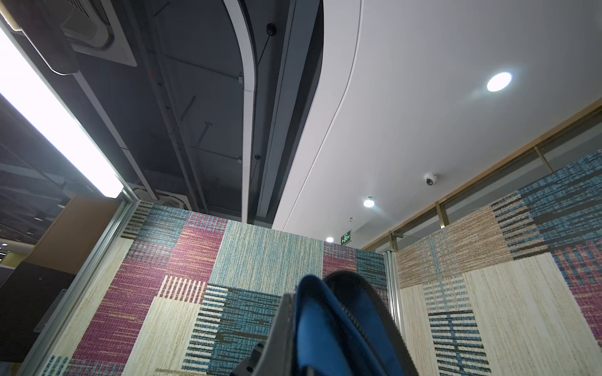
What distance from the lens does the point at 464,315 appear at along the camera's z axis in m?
0.554

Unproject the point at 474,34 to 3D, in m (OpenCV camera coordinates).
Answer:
(0.987, -0.791, 1.182)

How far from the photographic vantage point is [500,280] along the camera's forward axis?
1.592 ft

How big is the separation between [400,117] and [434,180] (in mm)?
838

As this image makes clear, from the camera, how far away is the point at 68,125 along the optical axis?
0.462m

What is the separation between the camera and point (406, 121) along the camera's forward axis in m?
1.681

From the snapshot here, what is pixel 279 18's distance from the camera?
202.3 centimetres

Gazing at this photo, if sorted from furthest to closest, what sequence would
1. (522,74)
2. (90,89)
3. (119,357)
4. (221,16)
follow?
(221,16), (90,89), (522,74), (119,357)

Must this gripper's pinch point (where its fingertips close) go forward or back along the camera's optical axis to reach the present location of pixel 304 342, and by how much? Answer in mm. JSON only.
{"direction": "back", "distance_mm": 27}

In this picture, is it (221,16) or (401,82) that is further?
(221,16)

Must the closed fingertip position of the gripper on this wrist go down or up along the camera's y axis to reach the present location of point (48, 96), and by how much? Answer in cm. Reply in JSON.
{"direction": "up", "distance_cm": 21.2}

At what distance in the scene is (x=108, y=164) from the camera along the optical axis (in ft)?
1.932

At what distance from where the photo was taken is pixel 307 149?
2.098 meters

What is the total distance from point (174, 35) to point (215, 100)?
2.424 feet

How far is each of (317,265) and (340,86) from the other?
1.223 meters

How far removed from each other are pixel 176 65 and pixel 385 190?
2.771m

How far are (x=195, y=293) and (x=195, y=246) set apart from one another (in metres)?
0.143

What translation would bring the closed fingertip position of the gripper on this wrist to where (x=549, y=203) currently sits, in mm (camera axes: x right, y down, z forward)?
(507, -16, 332)

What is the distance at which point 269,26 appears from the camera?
6.799 feet

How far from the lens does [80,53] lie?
1.733 metres

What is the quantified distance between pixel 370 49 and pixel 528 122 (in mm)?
1317

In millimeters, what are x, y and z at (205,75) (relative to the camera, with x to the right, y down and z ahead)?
(-1110, -1234, 2549)

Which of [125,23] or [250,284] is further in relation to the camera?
[125,23]

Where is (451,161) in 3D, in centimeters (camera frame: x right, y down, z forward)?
(141.5, -20.5, 194.9)

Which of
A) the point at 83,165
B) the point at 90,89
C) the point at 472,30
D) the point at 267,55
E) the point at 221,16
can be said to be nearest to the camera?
the point at 83,165

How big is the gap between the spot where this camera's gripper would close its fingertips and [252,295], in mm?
708

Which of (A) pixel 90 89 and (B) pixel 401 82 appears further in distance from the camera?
(A) pixel 90 89
